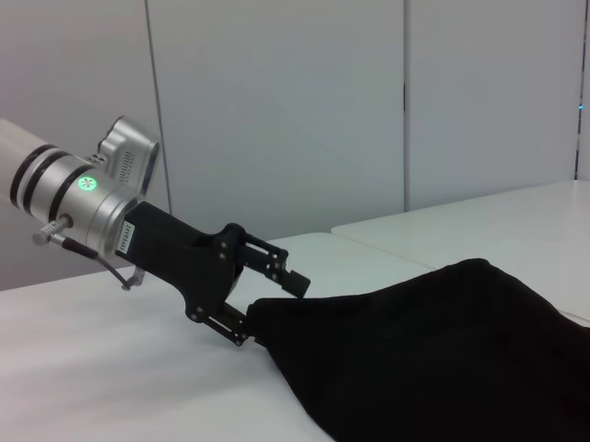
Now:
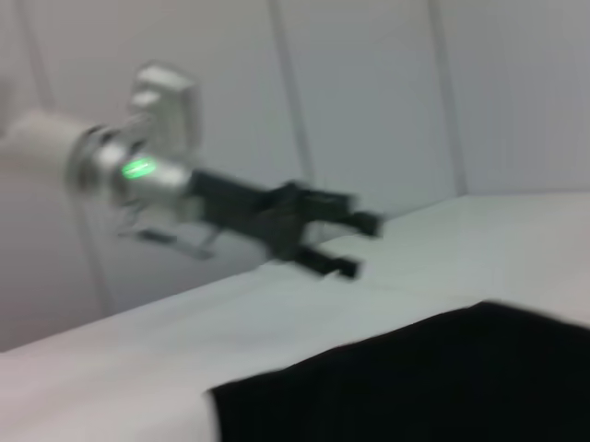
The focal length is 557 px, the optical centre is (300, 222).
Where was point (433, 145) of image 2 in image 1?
[542, 121]
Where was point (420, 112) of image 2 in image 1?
[534, 83]
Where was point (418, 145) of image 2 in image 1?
[525, 119]
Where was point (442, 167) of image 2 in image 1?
[547, 147]
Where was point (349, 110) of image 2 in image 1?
[453, 72]
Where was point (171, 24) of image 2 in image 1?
out of view
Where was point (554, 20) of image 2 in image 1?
out of view
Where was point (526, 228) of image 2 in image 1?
out of view
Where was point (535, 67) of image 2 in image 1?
out of view
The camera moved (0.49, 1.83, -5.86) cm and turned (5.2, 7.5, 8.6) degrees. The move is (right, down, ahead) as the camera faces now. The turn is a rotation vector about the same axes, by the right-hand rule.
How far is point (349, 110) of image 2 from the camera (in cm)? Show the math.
Same point in image 1: (453, 72)
Lens distortion: small
Without the rotation = (453, 72) rotated by (-5.2, -7.5, -8.6) degrees = (356, 113)
Disparity in x = 356 - 349 = 7 px, too small to triangulate
Depth ≈ 107.3 cm
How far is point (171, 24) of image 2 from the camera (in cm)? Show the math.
Same point in image 1: out of view, so can't triangulate
Depth ≈ 89.7 cm
